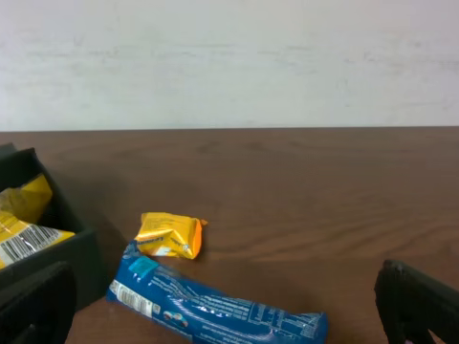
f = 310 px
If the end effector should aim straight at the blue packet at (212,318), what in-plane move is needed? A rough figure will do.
Roughly 1 cm left and 12 cm down.
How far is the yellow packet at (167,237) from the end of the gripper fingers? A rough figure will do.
Approximately 22 cm.
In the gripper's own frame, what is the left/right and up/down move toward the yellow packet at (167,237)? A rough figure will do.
It's 6 cm left and 12 cm down in the gripper's frame.
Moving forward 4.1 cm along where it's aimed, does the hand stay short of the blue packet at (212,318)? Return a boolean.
True
